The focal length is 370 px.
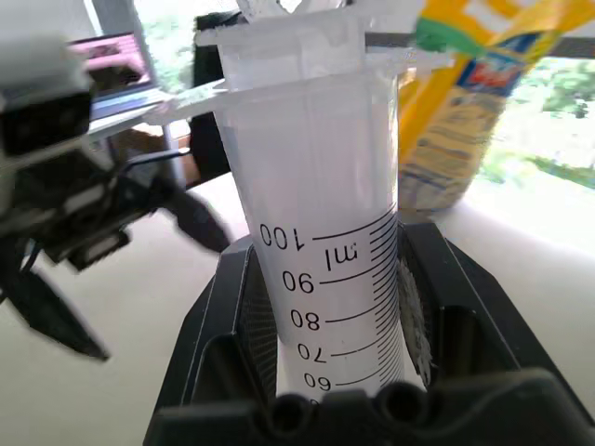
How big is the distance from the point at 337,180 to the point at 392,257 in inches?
0.96

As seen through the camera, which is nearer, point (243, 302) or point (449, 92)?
point (243, 302)

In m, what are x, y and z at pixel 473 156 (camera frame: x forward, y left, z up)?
(0.359, -0.177, 0.064)

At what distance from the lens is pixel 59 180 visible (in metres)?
0.166

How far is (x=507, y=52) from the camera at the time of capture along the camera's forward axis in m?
0.304

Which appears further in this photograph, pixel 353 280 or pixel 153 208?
pixel 153 208

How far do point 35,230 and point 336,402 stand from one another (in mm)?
168

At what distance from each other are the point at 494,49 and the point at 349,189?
0.316m

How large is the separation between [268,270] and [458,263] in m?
0.038

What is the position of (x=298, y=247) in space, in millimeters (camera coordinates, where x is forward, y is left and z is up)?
(71, -1, -5)

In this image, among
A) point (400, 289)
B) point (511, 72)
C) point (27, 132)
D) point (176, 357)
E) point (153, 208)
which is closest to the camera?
point (176, 357)

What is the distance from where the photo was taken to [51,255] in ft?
0.585

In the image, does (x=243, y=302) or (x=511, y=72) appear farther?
(x=511, y=72)

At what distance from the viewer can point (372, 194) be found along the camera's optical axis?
70 millimetres

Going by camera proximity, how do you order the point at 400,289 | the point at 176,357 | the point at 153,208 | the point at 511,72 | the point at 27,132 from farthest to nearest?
the point at 511,72 > the point at 153,208 > the point at 27,132 > the point at 400,289 > the point at 176,357

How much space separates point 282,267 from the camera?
7.5 cm

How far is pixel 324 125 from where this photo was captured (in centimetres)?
6.2

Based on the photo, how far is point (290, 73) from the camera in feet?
0.203

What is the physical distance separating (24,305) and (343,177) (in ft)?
0.559

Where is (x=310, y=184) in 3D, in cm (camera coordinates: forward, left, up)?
(6.6, -0.3, 0.7)

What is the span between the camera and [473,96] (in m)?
0.321

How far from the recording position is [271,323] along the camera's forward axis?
3.24 inches

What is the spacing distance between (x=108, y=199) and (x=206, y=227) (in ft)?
0.177
